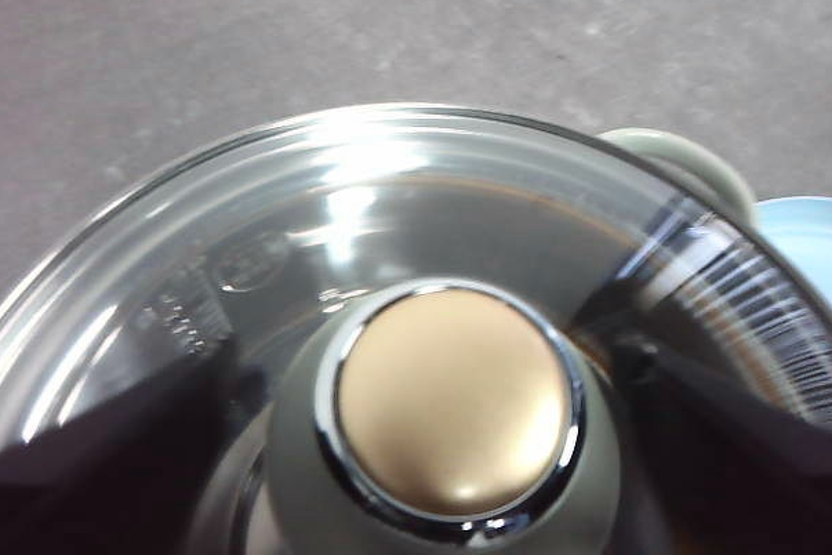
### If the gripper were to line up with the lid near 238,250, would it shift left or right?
left

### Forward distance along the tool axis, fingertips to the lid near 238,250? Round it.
2 inches

